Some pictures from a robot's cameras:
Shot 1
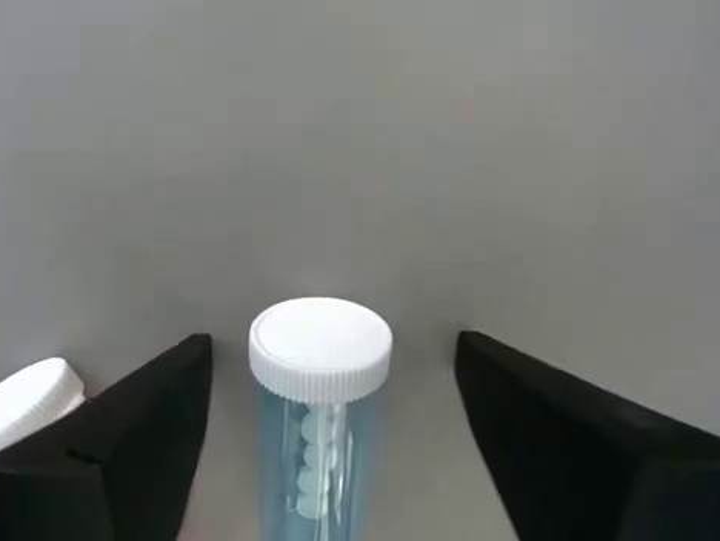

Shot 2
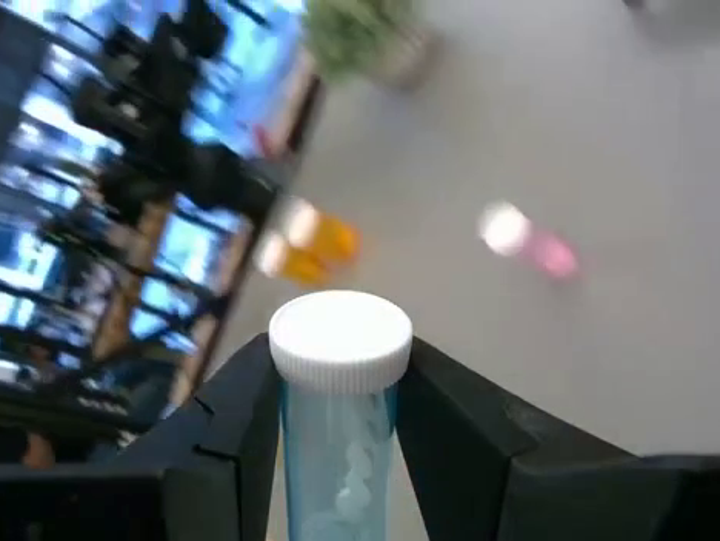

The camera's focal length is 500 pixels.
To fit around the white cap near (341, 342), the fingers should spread 0.026 metres.
